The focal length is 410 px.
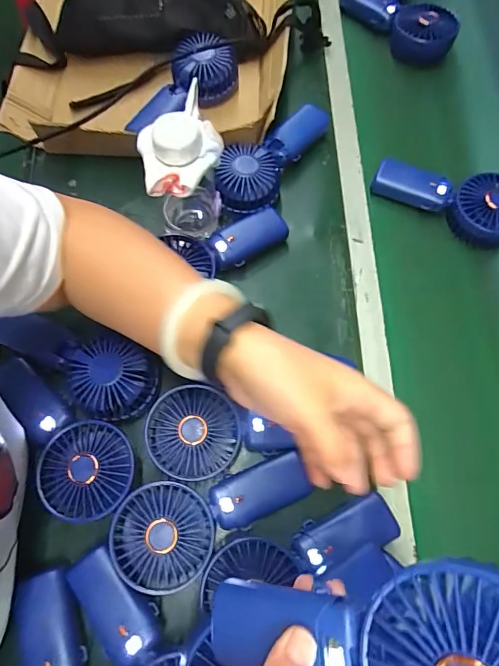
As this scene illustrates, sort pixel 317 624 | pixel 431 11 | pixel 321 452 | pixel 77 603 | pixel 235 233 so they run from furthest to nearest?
pixel 431 11 → pixel 235 233 → pixel 77 603 → pixel 321 452 → pixel 317 624

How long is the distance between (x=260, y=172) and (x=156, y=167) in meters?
0.14

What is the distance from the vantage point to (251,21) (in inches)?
21.76

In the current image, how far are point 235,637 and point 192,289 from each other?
21.7cm

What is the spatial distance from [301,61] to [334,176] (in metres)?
0.19

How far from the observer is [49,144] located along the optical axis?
19.76 inches

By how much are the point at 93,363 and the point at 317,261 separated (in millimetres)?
280

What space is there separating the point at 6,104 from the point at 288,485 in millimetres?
547

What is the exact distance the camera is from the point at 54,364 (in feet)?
1.33

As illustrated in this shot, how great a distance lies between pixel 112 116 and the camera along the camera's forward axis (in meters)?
0.48

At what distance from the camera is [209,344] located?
0.27 metres

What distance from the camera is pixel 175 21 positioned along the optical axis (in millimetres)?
559

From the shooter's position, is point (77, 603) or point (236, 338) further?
point (77, 603)

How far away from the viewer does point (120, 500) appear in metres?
0.35

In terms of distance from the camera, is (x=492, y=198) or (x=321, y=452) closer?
(x=321, y=452)

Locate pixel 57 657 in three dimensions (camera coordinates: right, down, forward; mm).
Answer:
(-155, 263, 318)

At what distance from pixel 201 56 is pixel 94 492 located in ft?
1.67

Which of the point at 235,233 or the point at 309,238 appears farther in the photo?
the point at 309,238

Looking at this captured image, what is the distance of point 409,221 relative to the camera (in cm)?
57.4

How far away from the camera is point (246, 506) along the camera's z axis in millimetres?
366

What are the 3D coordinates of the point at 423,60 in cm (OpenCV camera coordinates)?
(25.9, -40.5, 63.2)

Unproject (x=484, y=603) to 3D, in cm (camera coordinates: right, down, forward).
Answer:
(9.3, 10.7, 16.2)

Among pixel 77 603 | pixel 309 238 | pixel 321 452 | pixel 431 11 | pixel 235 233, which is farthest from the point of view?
pixel 431 11
